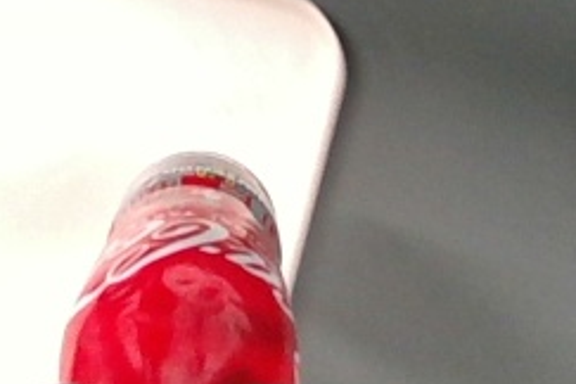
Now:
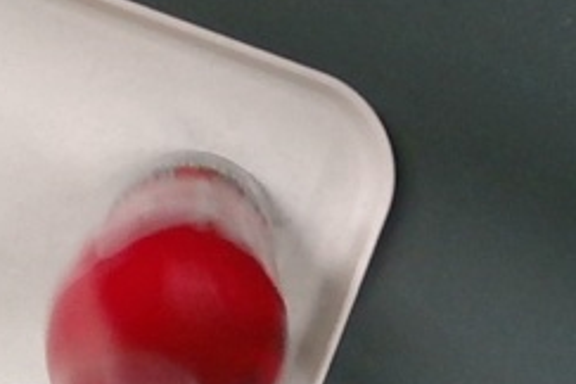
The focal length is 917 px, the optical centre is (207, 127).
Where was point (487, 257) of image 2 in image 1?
[423, 110]
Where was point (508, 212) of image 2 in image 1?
[435, 75]
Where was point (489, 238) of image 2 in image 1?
[423, 96]
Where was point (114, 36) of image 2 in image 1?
out of view
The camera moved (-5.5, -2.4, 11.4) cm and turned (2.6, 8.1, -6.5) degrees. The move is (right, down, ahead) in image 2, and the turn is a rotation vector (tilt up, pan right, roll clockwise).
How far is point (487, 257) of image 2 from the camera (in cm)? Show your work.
Match in image 1: (423, 110)
Lens distortion: small
Without the rotation = (423, 110) rotated by (-2.6, -8.1, 6.5) degrees = (288, 168)
Disparity in x = 288 - 487 = -199 px
Pixels from centre = 288 - 207 = 81 px
Depth = (focal length · move right - pixels from centre · move ahead) / disparity = (917 · (-5.5) - 81 · 11.4) / (-199) = (-5043.5 - 923.4) / (-199) = -5966.9 / (-199) = 30.0 cm
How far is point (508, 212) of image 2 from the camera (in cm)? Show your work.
Match in image 1: (435, 75)
Lens distortion: small
Without the rotation = (435, 75) rotated by (-2.6, -8.1, 6.5) degrees = (303, 136)
Disparity in x = 303 - 508 = -205 px
Pixels from centre = 303 - 207 = 96 px
Depth = (focal length · move right - pixels from centre · move ahead) / disparity = (917 · (-5.5) - 96 · 11.4) / (-205) = (-5043.5 - 1094.4) / (-205) = -6137.9 / (-205) = 29.9 cm
